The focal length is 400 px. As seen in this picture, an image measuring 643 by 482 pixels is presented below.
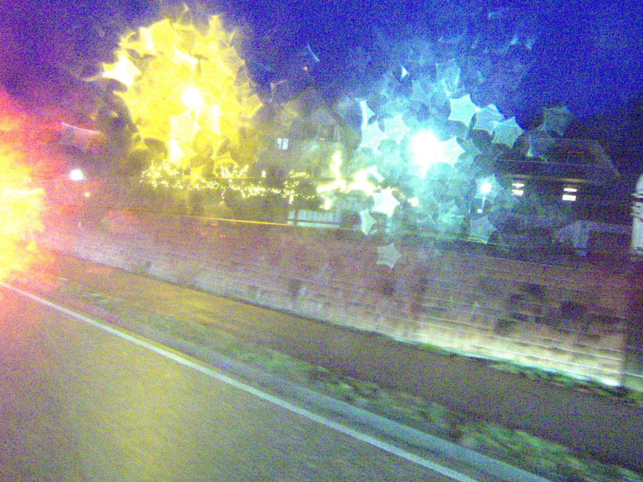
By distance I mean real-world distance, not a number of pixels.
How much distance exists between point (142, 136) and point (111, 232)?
24.6m

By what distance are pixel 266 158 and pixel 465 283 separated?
88.2ft

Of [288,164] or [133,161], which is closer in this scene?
[288,164]

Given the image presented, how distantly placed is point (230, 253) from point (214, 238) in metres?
0.66

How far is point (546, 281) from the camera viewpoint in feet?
20.4

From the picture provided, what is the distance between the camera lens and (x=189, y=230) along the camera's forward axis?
10210 millimetres

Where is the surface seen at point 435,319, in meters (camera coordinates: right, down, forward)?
(1.91, 1.26, 6.50)

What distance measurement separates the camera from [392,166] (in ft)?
24.2

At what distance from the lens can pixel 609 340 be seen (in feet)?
19.4

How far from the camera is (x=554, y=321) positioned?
20.1 feet

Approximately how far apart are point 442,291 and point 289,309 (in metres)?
3.15

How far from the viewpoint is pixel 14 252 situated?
12.2 meters

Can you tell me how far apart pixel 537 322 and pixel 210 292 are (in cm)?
689

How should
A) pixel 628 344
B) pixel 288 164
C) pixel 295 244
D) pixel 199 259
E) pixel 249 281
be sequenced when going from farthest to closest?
pixel 288 164, pixel 199 259, pixel 249 281, pixel 295 244, pixel 628 344

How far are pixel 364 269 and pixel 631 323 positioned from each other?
425 cm

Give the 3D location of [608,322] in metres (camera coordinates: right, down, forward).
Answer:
(4.44, 1.22, 5.96)

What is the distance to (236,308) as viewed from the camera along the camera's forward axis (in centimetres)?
880

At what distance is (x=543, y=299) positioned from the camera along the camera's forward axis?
20.4ft

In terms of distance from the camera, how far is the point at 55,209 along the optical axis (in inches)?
579

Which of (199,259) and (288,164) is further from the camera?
(288,164)

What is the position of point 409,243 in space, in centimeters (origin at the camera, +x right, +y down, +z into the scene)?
(153, 5, 681)

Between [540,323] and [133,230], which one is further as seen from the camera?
[133,230]

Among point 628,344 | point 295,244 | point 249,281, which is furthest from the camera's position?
point 249,281
